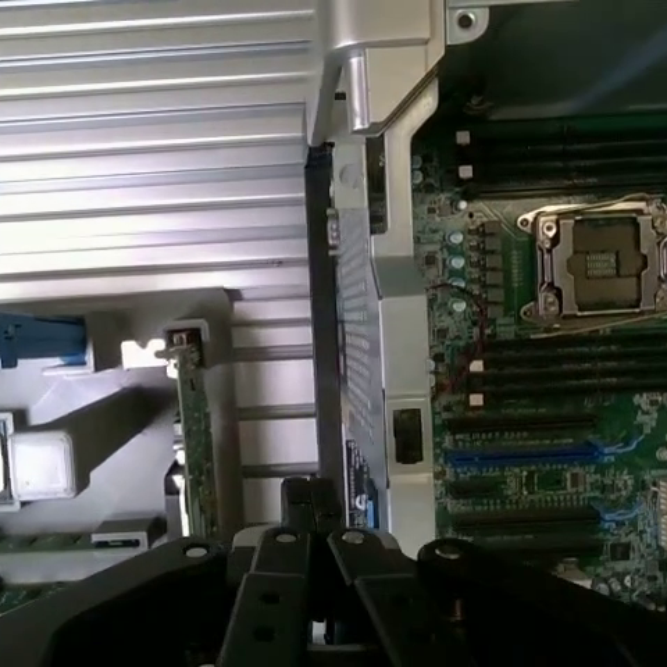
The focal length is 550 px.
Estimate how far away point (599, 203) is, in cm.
33.1
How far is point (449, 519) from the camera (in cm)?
34.5
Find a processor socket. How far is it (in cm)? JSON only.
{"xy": [603, 253], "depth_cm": 33.5}
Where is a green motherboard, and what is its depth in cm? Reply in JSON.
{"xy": [563, 232], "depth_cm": 33.0}
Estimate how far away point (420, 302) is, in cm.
19.1
